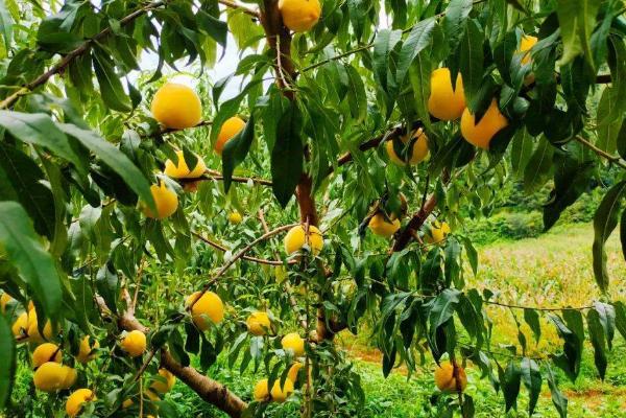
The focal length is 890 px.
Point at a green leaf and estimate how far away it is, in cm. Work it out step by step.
Position in the image: (287, 155)
Opposite edges: (282, 206), (292, 102)
Size in pixels = √((292 - 282)² + (206 - 102)²) = 104 px
Real size ≈ 13.2 cm
Distance from the camera = focal length × real size / size in pixels = 890 × 13.2 / 104 = 113.0 cm
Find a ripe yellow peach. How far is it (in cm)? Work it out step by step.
Position in the image: (446, 95)
Opposite edges: (442, 67), (449, 119)
Size in pixels = √((449 - 442)² + (119 - 67)²) = 52 px
Real size ≈ 7.6 cm
Distance from the camera = focal length × real size / size in pixels = 890 × 7.6 / 52 = 130.1 cm
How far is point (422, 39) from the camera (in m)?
1.094
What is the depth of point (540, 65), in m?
1.041
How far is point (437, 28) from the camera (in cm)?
111.0
